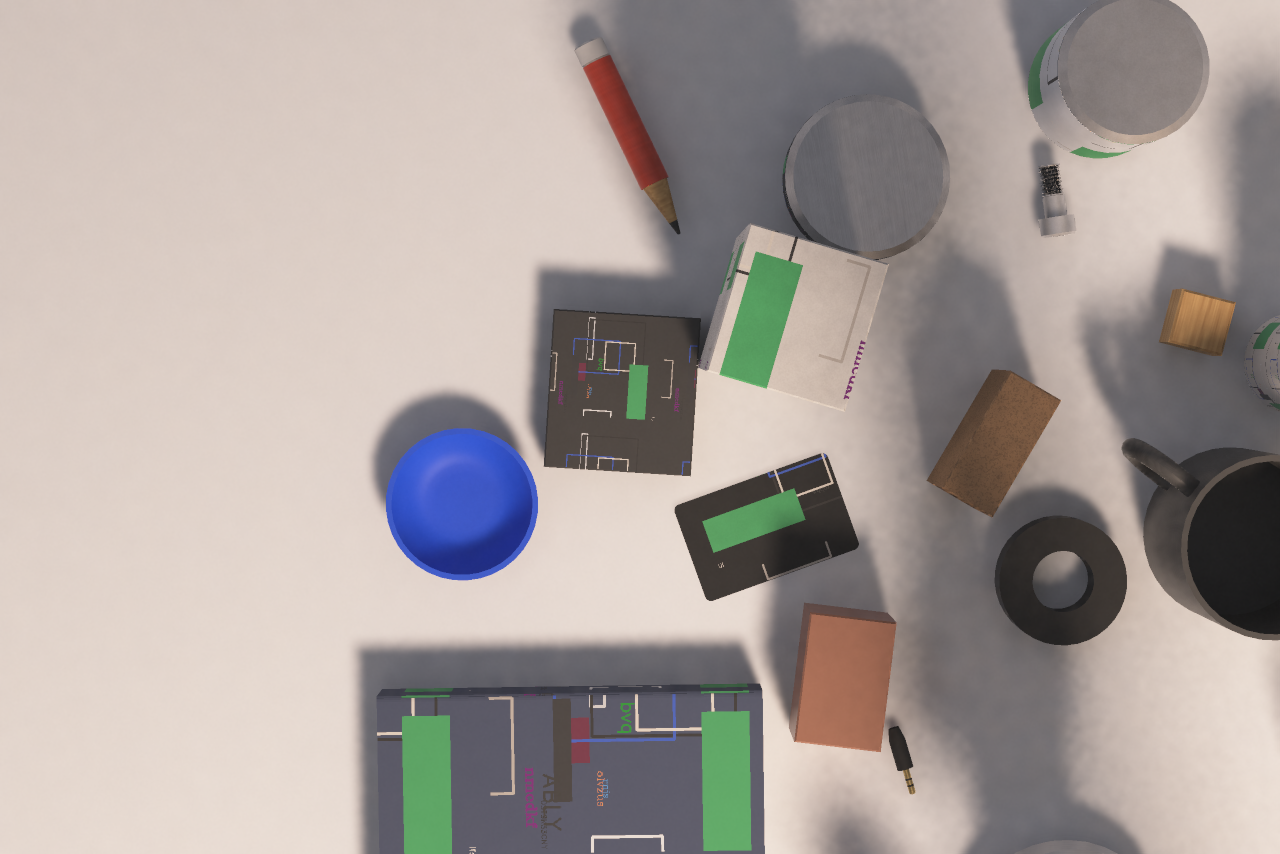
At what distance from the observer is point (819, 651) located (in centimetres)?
138.3

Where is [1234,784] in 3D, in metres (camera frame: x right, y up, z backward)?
(0.315, -0.189, -1.438)

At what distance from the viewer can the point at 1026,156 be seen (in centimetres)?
142.8

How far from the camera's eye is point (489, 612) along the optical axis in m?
1.436

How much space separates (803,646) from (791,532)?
66 millimetres

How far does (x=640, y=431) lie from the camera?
1407mm

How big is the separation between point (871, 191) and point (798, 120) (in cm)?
6.3

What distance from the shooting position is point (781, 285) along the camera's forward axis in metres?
1.247

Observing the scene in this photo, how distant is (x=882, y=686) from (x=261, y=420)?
0.354m

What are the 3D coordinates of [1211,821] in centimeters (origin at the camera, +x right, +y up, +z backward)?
(30.3, -20.9, -143.9)

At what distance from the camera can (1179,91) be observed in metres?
1.318

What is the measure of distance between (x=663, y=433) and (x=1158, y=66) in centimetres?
31.1

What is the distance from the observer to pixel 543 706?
1.407 metres

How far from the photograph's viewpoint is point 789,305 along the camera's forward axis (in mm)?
1247

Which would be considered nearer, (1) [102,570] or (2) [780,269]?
(2) [780,269]
